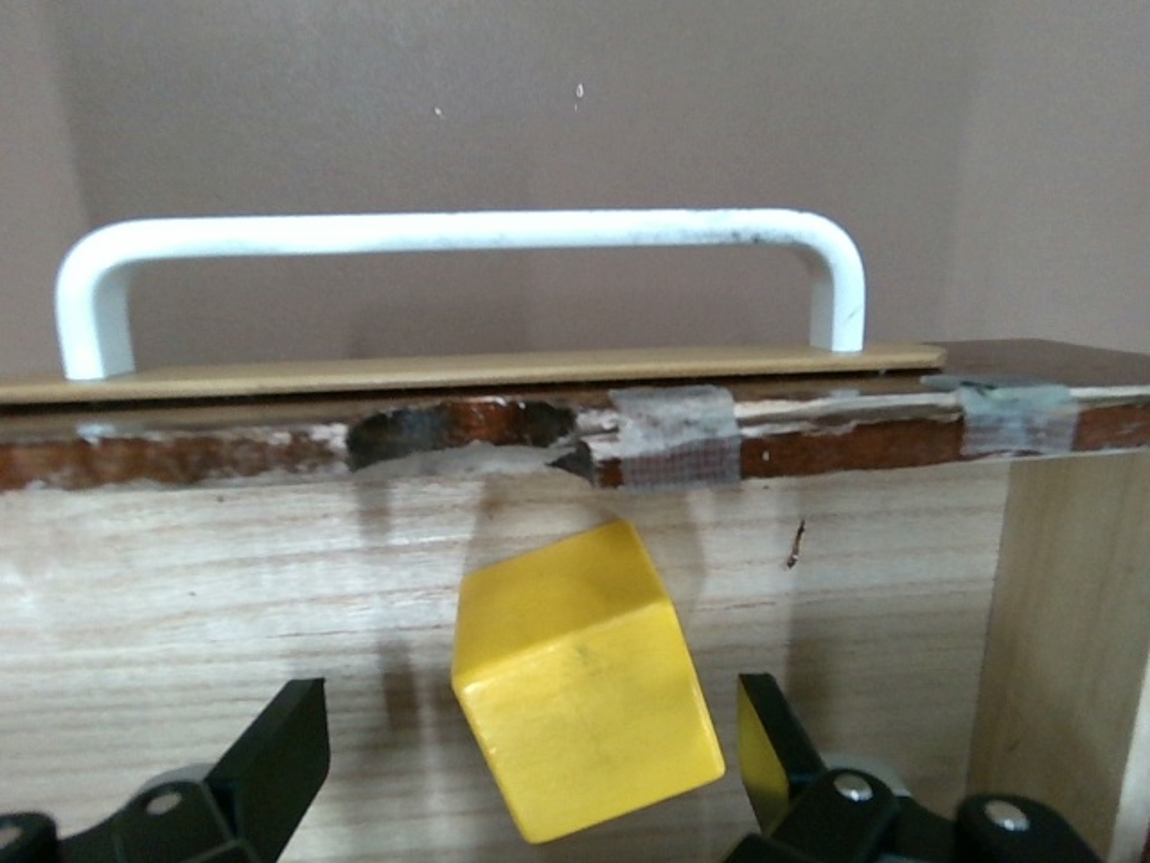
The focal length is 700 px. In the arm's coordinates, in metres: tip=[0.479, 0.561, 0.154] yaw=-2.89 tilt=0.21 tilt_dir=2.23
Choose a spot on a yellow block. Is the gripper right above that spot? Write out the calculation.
Yellow block: pixel (572, 673)
Going straight down, the gripper lands at: (533, 687)
Error right in the picture ≈ 0.008 m
Error up in the picture ≈ 0.016 m
Picture right, in the arm's axes = (cos(yaw), sin(yaw)) = (cos(-2.89), sin(-2.89)) = (-0.969, -0.249)
Picture up, in the arm's axes = (-sin(yaw), cos(yaw)) = (0.249, -0.969)
Move = error right · picture right + error up · picture up = 0.008 · (-0.969, -0.249) + 0.016 · (0.249, -0.969) = (-0.004, -0.017) m
New position = tip + move = (0.479, 0.561) + (-0.004, -0.017) = (0.475, 0.544) m
Length of the move = √((-0.004)² + (-0.017)²) = 0.017 m
Lined up (within 0.02 m)? 0.017 < 0.02, so yes
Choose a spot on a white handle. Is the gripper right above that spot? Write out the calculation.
White handle: pixel (101, 261)
Going straight down, the gripper lands at: (533, 687)
Error right in the picture ≈ -0.080 m
Error up in the picture ≈ 0.099 m
Picture right, in the arm's axes = (cos(yaw), sin(yaw)) = (cos(-2.89), sin(-2.89)) = (-0.969, -0.249)
Picture up, in the arm's axes = (-sin(yaw), cos(yaw)) = (0.249, -0.969)
Move = error right · picture right + error up · picture up = -0.080 · (-0.969, -0.249) + 0.099 · (0.249, -0.969) = (0.102, -0.076) m
New position = tip + move = (0.479, 0.561) + (0.102, -0.076) = (0.581, 0.485) m
Length of the move = √(0.102² + (-0.076)²) = 0.127 m
Lined up (within 0.02 m)? 0.127 ≥ 0.02, so no
